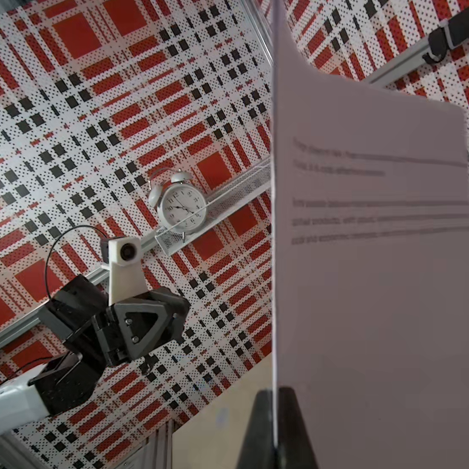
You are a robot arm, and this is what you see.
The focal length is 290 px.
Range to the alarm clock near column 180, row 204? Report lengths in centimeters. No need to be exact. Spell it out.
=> Sixty-seven centimetres
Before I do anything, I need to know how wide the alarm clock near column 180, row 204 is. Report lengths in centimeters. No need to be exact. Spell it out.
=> Eleven centimetres
